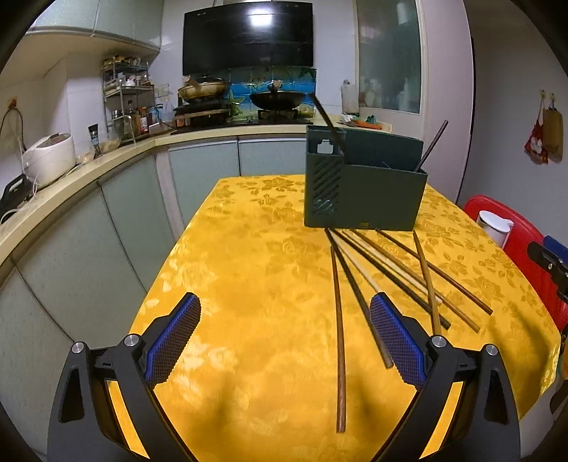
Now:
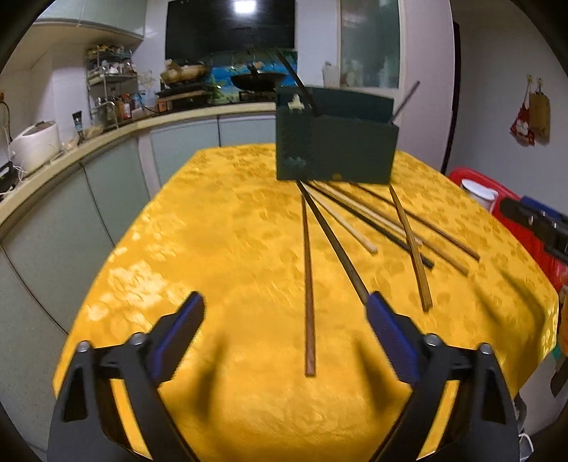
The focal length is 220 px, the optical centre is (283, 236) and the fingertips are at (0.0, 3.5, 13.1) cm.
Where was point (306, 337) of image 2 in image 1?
[338, 399]
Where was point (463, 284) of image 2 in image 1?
[474, 341]
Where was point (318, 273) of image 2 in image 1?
[349, 340]
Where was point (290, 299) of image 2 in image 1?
[325, 365]
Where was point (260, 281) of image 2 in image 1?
[297, 348]
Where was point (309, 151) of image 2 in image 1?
[338, 198]
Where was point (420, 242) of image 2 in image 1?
[440, 300]
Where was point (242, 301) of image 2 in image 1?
[282, 368]
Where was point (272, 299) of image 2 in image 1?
[308, 365]
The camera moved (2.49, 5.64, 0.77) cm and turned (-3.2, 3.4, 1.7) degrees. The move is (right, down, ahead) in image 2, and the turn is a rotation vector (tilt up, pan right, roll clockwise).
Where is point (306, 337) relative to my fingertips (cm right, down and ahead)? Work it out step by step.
Match in image 1: (338, 399)
Lens distortion: too large to triangulate
Depth by eye ≈ 14.4 cm
Right of the camera ≈ 1.6 cm
Down from the camera ≈ 7.2 cm
Offset = (right, down, depth) - fingertips = (1.6, 7.2, 14.4) - (0.0, 3.5, 13.1) = (1.6, 3.7, 1.3) cm
Would the fingertips close on that exact spot? no
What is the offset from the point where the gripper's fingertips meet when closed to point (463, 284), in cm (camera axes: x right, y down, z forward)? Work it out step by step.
Match in image 1: (474, 341)
Lens distortion: too large to triangulate
Depth by eye ≈ 17.2 cm
Right of the camera ≈ 19.4 cm
Down from the camera ≈ 5.2 cm
Offset = (right, down, depth) - fingertips = (19.4, 5.2, 17.2) - (0.0, 3.5, 13.1) = (19.4, 1.7, 4.1) cm
Would the fingertips close on that exact spot? no
